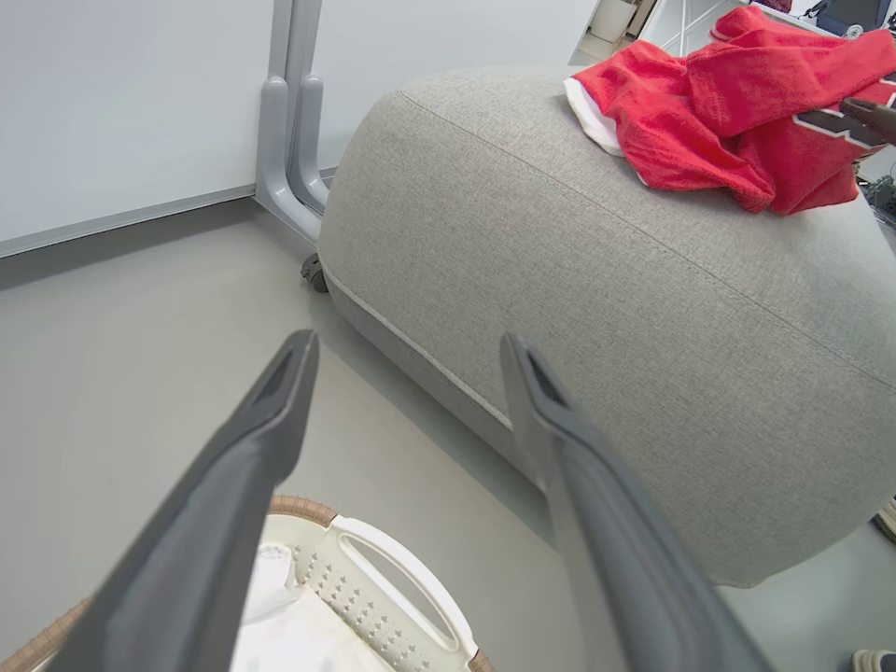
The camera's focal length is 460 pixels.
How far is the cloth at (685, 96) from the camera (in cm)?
34.5
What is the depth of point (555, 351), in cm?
38.0
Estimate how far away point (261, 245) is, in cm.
71.8
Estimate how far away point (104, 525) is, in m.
0.39
